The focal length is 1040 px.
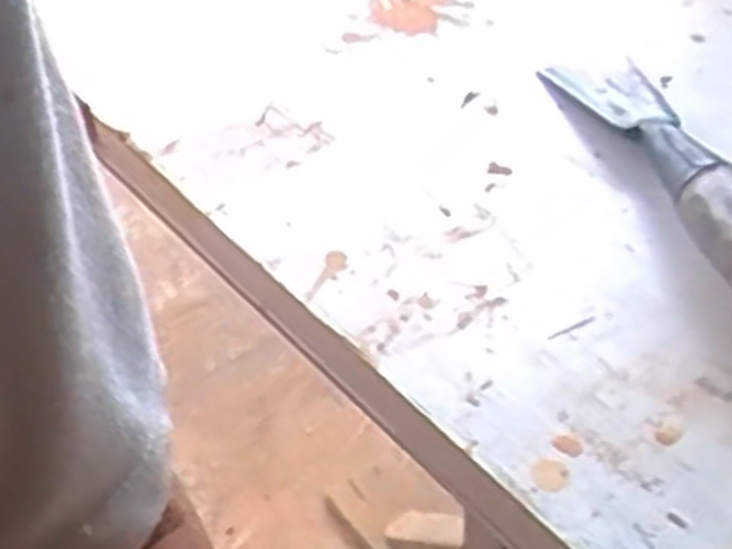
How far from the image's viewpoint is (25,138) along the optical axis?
19.8 centimetres

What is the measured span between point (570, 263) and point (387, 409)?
11.4 centimetres

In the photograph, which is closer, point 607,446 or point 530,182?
point 607,446

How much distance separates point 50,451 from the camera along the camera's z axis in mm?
222

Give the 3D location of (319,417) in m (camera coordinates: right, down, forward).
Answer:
(-0.068, 0.209, 1.512)

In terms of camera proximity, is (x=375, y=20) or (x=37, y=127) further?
(x=375, y=20)

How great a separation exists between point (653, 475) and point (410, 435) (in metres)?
0.104

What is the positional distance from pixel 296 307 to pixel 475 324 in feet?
0.275

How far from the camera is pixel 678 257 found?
0.475 meters

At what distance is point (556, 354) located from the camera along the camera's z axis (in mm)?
445

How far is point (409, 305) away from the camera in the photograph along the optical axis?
471mm

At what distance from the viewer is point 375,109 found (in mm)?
583

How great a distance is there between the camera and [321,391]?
154.2 cm

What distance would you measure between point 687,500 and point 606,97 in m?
0.249

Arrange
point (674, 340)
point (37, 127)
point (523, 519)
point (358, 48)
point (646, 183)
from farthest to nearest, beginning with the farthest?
point (358, 48) → point (646, 183) → point (674, 340) → point (523, 519) → point (37, 127)

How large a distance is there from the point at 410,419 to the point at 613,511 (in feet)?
0.305

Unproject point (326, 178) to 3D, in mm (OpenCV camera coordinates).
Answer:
(-20, -50, 545)

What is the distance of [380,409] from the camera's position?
46.0 cm

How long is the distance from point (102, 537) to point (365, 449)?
121.9cm

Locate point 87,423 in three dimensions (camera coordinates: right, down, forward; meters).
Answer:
(-0.060, 0.032, 0.225)

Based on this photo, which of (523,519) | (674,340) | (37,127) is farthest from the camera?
(674,340)

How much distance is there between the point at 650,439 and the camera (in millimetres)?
412

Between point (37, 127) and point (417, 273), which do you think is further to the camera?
point (417, 273)
